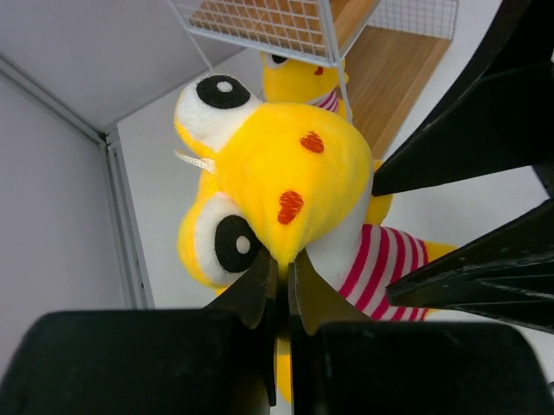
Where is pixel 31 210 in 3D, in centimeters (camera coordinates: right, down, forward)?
(-35.9, 0.4, 48.1)

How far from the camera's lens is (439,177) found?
0.174m

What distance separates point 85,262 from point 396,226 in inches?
18.64

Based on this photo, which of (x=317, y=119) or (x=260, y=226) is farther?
(x=317, y=119)

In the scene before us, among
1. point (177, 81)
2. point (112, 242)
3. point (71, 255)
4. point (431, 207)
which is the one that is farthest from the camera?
point (177, 81)

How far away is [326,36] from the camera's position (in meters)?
0.258

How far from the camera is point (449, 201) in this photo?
0.444 meters

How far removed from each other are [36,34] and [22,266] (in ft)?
1.289

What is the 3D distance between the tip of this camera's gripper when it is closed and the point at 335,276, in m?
0.028

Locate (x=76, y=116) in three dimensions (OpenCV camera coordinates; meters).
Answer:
(-0.424, -0.190, 0.693)

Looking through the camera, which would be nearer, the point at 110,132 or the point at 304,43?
the point at 304,43

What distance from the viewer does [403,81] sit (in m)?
0.528

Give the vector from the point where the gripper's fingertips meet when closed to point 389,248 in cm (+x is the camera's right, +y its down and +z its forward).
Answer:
(5.5, 0.2, 2.7)

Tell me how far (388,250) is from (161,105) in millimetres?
652

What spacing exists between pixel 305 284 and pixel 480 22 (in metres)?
0.640

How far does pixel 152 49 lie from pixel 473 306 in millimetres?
702

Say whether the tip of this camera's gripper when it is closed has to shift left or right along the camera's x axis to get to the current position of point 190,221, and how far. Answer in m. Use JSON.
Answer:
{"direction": "left", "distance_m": 0.036}

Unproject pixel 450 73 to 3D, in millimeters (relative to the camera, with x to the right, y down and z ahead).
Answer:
(264, -211, 523)

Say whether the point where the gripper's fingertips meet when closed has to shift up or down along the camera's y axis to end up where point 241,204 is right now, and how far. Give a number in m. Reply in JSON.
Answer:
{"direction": "up", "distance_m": 0.020}

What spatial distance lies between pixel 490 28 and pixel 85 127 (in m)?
0.773

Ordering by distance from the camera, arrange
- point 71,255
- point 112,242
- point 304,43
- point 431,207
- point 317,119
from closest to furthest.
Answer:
point 317,119, point 304,43, point 431,207, point 71,255, point 112,242

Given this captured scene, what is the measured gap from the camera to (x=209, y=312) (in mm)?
35

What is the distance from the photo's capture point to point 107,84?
0.668m

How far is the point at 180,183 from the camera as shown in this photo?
0.598 meters

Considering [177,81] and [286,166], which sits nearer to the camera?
[286,166]

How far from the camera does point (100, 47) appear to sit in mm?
608

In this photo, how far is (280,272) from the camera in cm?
10.9
